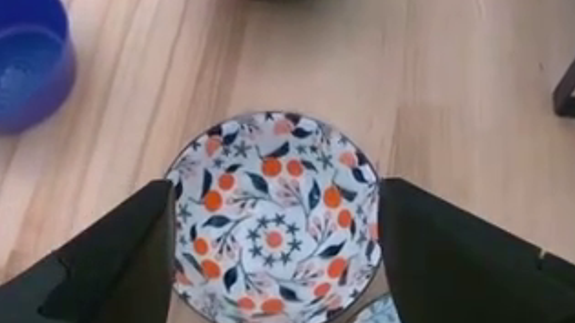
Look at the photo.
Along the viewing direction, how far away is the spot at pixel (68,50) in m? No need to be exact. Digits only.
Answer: 0.38
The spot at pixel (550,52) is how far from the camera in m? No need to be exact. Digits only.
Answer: 0.40
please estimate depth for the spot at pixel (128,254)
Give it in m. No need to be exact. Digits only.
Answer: 0.07
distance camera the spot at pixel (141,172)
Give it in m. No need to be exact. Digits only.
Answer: 0.38
